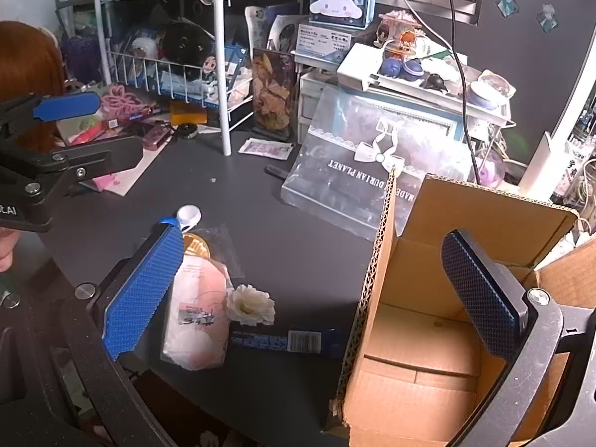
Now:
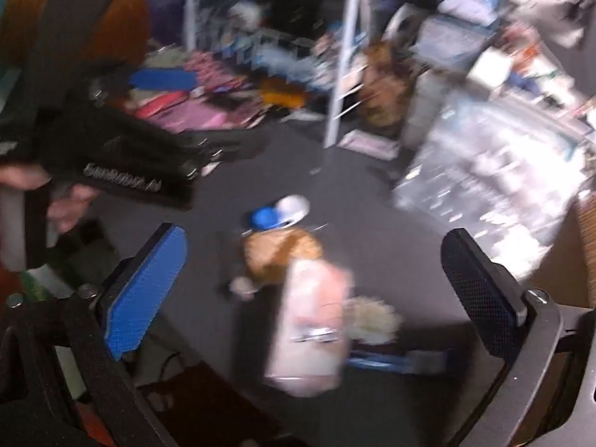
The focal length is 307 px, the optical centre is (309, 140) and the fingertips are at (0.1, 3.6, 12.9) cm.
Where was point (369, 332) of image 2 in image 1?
[244, 315]
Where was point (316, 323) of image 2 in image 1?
[197, 309]
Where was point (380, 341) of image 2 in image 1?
[255, 323]
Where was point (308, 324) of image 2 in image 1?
[191, 310]
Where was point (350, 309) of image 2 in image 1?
[230, 296]
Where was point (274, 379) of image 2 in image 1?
[168, 355]
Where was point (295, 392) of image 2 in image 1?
[185, 365]
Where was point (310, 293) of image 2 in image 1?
[192, 283]
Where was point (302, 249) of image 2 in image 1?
[195, 248]
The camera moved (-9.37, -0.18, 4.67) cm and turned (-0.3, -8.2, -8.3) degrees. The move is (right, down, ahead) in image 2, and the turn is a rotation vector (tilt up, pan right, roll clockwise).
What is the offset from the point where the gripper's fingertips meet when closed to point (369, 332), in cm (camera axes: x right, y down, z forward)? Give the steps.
Same point in image 1: (244, 315)
Lens distortion: too large to triangulate
Estimated depth ≈ 21.3 cm
Right of the camera ≈ 4.9 cm
Down from the camera ≈ 15.7 cm
Offset = (right, down, depth) − fingertips = (4.9, 15.7, 21.3) − (0.1, 3.6, 12.9) = (4.8, 12.1, 8.4) cm
Would closing now pinch that exact spot? no
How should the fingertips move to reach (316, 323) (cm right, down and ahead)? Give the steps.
Same point in image 1: (197, 309)
Lens distortion: too large to triangulate
Estimated depth ≈ 20.6 cm
Right of the camera ≈ 0.5 cm
Down from the camera ≈ 14.1 cm
Offset = (right, down, depth) − fingertips = (0.5, 14.1, 20.6) − (0.1, 3.6, 12.9) = (0.4, 10.5, 7.7) cm
Would closing now pinch that exact spot? no
